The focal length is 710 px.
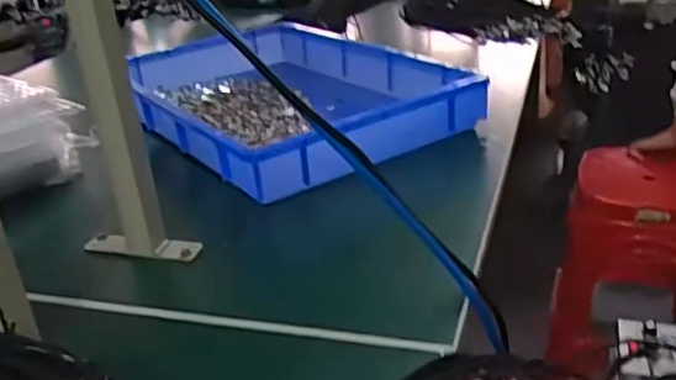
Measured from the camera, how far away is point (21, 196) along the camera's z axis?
33.86 inches

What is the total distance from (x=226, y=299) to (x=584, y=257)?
0.91m

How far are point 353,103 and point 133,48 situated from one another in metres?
1.31

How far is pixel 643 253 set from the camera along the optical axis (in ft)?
4.52

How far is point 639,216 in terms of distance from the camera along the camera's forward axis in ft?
4.32

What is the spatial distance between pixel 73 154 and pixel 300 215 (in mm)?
315

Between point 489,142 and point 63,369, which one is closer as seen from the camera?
point 63,369

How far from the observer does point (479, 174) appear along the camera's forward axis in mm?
954

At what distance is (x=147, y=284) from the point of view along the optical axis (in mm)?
724

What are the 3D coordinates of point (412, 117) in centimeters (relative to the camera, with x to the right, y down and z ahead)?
(9.2, -8.8, 87.2)

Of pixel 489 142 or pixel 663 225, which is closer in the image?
pixel 489 142

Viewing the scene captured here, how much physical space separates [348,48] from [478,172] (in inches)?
13.84

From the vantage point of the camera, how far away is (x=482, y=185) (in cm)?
95.5

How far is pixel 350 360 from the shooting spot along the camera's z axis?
2.901ft

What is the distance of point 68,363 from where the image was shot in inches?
20.10

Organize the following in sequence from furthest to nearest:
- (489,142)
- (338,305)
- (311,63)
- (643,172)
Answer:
(643,172) > (311,63) > (489,142) > (338,305)

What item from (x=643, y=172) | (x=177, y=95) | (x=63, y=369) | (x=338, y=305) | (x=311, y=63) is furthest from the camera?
(x=643, y=172)

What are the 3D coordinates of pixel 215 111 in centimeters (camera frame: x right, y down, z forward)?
(-18.6, -11.9, 107.6)

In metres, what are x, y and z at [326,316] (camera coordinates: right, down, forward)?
(-0.014, 0.148, 0.835)

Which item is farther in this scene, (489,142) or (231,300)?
(489,142)

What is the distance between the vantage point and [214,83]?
1.23m

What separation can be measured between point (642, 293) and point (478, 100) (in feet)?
3.18

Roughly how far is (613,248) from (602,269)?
0.193ft
